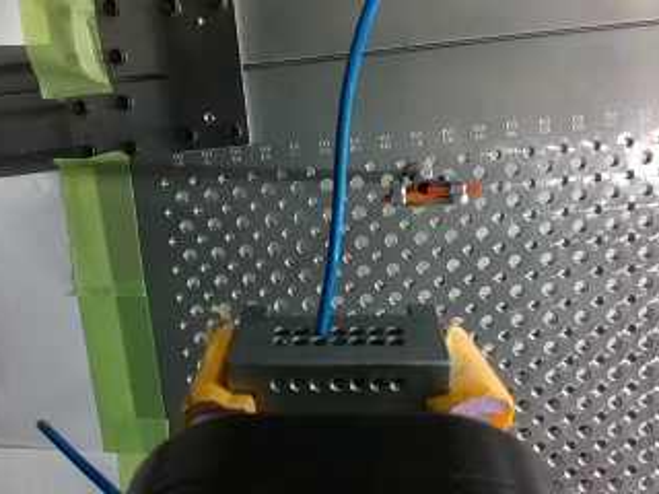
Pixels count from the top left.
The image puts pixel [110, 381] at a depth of 45.0 centimetres.
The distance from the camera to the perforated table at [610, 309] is 40.7 centimetres.
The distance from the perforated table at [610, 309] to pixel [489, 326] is 7.8 centimetres.
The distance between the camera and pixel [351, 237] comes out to 41.7 centimetres.
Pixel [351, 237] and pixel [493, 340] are 11.9 centimetres apart.
